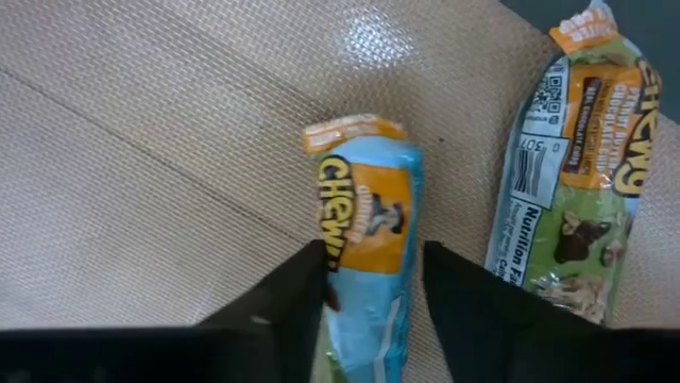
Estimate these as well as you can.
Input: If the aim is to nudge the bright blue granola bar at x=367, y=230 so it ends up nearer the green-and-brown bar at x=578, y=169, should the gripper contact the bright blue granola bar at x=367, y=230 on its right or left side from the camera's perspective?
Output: left
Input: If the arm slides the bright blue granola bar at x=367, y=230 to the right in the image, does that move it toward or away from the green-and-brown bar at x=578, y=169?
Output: toward
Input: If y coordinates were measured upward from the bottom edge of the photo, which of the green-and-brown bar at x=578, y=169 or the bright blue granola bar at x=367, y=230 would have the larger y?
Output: the green-and-brown bar
